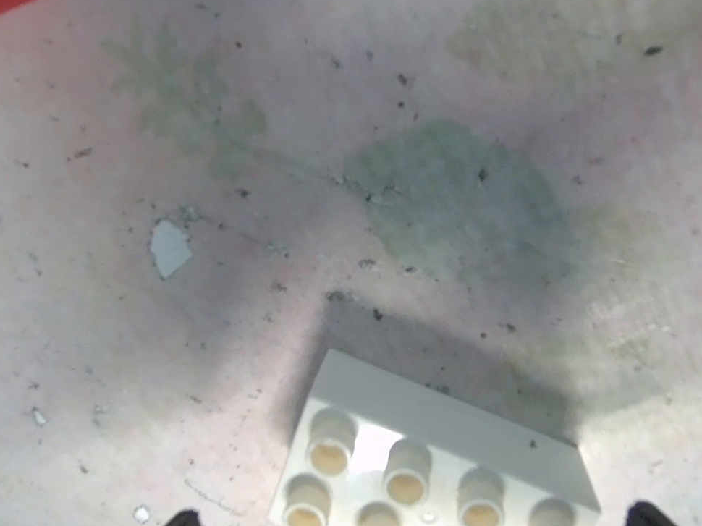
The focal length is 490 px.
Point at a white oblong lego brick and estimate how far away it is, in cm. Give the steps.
Location: (408, 459)
Opposite edges: (401, 503), (416, 441)
Span in the image = sqrt((416 - 401)**2 + (503 - 441)**2) = 64 px
Actual span ~ 1.2 cm
Depth = focal length * actual span / span in the image = 490 * 1.2 / 64 = 9.2 cm
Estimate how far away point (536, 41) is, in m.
0.092
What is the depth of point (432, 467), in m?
0.098
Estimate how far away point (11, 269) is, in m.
0.115
